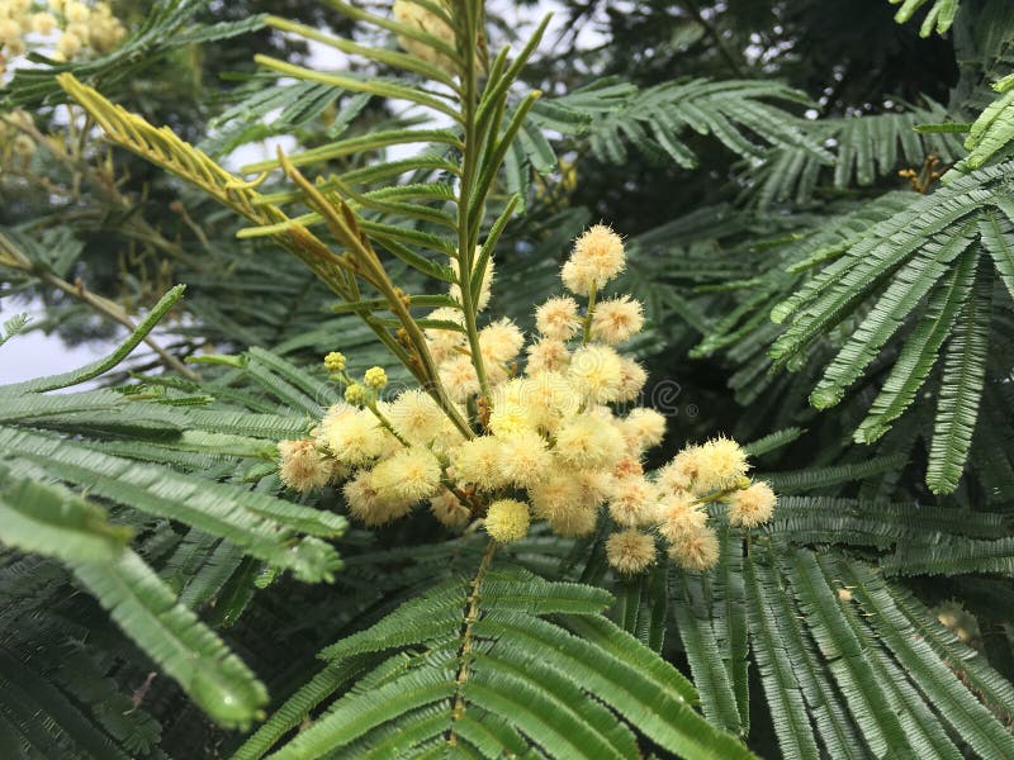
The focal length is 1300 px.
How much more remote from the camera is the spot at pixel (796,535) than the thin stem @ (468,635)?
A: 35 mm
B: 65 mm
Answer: A: 35 mm
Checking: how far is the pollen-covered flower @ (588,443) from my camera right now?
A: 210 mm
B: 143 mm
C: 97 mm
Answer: A: 210 mm
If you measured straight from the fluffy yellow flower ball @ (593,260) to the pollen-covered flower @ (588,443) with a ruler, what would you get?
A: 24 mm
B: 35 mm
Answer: B: 35 mm
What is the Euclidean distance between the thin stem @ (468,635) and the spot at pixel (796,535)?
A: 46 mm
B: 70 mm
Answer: B: 70 mm
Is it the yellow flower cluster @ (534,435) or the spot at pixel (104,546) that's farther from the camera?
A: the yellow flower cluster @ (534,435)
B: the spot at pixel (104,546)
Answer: A: the yellow flower cluster @ (534,435)
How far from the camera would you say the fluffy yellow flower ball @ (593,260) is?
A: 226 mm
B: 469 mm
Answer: A: 226 mm
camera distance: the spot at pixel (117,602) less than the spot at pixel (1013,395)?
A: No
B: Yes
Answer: B: Yes
